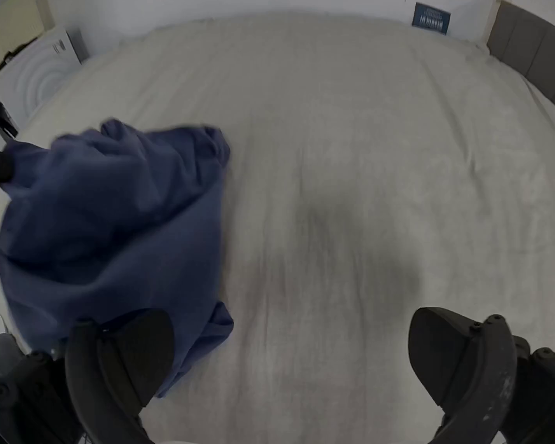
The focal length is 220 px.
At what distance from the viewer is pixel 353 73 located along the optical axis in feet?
0.896

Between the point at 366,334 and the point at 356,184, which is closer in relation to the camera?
the point at 366,334

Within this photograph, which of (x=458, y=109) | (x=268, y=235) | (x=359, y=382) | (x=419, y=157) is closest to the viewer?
(x=359, y=382)

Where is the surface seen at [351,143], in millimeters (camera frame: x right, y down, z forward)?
(74, -79, 205)

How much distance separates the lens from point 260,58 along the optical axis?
1.041ft

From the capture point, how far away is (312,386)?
12.1cm

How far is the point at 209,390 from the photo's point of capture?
12.3 cm

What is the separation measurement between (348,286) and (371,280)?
18 mm

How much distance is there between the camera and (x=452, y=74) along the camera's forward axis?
0.278 m

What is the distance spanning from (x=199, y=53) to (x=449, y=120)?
0.494 metres

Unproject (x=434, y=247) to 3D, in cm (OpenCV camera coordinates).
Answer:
(12.9, 2.3, 15.2)

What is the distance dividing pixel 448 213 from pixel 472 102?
0.865 ft

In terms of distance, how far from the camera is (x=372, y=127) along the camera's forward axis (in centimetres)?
21.4

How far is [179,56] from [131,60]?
0.240 metres

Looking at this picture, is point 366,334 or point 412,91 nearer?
point 366,334

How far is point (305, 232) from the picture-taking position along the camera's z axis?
169mm

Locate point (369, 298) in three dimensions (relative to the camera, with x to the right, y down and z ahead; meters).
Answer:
(0.065, 0.055, 0.143)

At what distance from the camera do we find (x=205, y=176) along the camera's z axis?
0.580 feet

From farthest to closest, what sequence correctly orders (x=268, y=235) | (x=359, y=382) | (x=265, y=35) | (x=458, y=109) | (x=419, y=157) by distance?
(x=265, y=35), (x=458, y=109), (x=419, y=157), (x=268, y=235), (x=359, y=382)

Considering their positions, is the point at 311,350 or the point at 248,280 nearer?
the point at 311,350

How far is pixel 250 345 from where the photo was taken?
13.6 centimetres

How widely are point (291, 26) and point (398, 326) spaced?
0.671 metres

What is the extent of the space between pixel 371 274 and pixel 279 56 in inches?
14.83
